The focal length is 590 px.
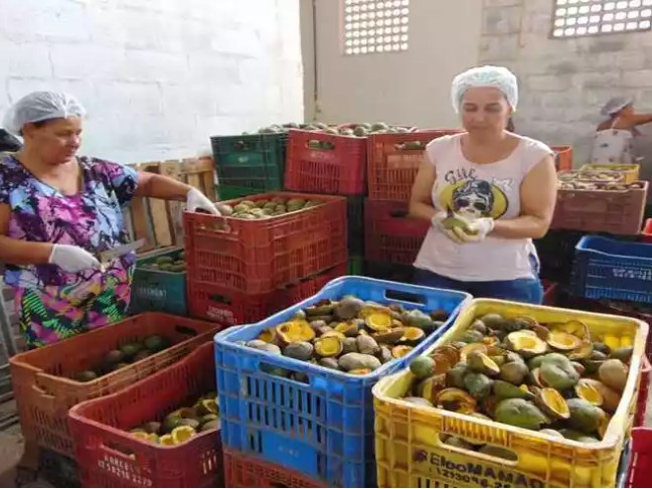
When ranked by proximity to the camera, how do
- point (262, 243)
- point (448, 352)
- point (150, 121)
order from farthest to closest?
point (150, 121) > point (262, 243) > point (448, 352)

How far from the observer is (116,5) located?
307cm

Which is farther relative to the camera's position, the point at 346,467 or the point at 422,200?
the point at 422,200

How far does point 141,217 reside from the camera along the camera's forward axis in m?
3.11

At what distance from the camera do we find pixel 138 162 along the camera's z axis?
3232mm

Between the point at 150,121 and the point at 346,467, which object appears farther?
the point at 150,121

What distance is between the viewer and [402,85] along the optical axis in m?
6.40

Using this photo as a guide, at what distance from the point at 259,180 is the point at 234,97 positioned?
3.62 feet

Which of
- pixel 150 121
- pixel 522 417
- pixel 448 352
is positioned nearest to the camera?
pixel 522 417

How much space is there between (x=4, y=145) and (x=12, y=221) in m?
0.69

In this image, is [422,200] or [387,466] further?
[422,200]

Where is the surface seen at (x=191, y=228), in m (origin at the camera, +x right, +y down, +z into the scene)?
(-0.51, -0.06, 2.22)

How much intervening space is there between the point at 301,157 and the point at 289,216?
70cm

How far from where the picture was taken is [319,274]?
2.38m

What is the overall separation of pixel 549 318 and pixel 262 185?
1.80m

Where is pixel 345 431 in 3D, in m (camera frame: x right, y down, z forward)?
(0.04, 0.37, 1.18)

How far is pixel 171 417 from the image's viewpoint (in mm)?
1858

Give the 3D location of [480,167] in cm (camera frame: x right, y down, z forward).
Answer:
(54, -27, 207)

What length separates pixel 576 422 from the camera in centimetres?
107

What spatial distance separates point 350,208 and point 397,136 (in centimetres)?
41

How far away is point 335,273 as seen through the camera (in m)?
2.49

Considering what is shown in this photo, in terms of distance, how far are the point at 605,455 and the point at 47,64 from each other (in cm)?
280

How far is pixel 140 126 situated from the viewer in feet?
10.6
